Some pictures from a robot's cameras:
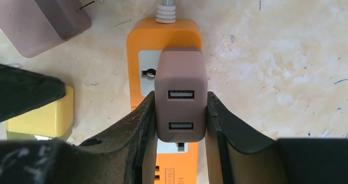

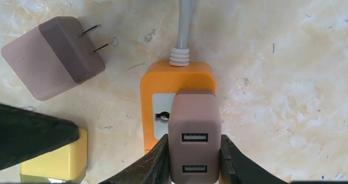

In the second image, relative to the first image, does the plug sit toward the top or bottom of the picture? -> bottom
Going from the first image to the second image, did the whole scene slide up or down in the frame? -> down
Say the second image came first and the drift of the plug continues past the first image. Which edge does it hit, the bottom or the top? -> the top
